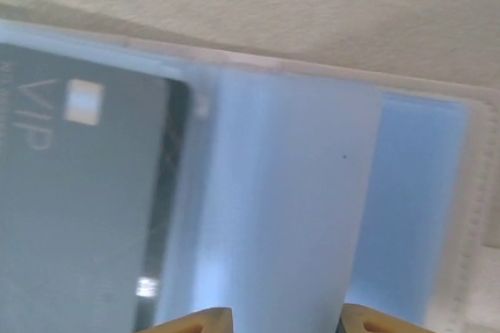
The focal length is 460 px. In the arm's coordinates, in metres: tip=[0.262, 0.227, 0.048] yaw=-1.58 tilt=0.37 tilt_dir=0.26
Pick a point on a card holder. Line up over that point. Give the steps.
Card holder: at (424, 188)
Going straight down, the gripper lands at: (299, 266)
Error right in the picture: about 0.034 m
Error up in the picture: about 0.023 m
Picture right, in the arm's axes = (cos(yaw), sin(yaw)) = (cos(-1.58), sin(-1.58)) = (-0.009, -1.000)
Picture up, in the arm's axes = (-sin(yaw), cos(yaw)) = (1.000, -0.009)
Move = error right * picture right + error up * picture up = 0.034 * (-0.009, -1.000) + 0.023 * (1.000, -0.009) = (0.023, -0.034) m
Target = tip + move = (0.262, 0.227) + (0.023, -0.034) = (0.285, 0.193) m
Distance to move = sqrt(0.023^2 + (-0.034)^2) = 0.041 m
Lined up to begin with (within 0.02 m)? 0.041 >= 0.02, so no
